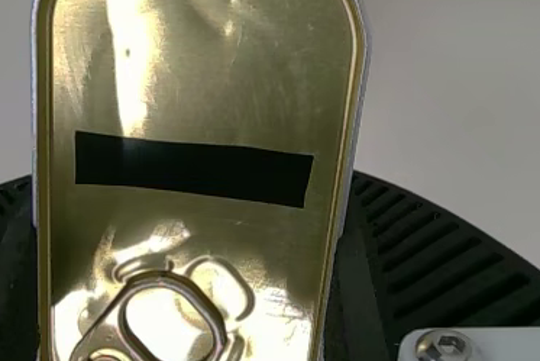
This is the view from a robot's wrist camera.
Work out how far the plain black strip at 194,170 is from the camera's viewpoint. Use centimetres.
Around 9.7 centimetres
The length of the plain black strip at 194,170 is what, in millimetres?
Around 40 millimetres
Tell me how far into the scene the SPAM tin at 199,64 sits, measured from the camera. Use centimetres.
Around 9.4 centimetres
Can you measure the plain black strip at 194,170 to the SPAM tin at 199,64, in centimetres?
Around 1.8 centimetres
